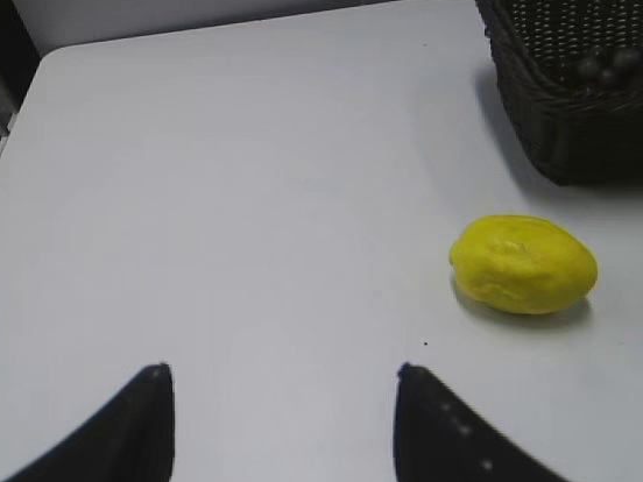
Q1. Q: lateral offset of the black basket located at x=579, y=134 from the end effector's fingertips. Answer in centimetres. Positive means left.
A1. -22.8

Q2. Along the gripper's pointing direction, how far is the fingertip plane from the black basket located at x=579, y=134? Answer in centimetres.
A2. 34.2

